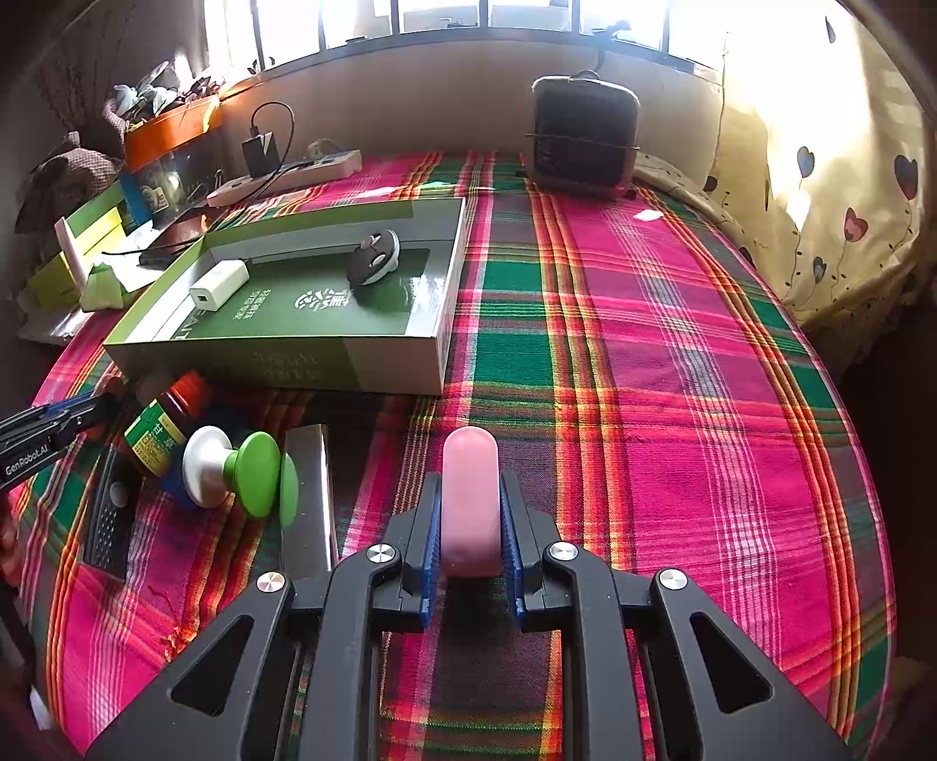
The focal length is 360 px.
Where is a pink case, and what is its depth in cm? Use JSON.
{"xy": [470, 497], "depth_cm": 10.4}
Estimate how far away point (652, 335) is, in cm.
18.3
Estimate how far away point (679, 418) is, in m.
0.15
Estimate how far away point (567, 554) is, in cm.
7.4
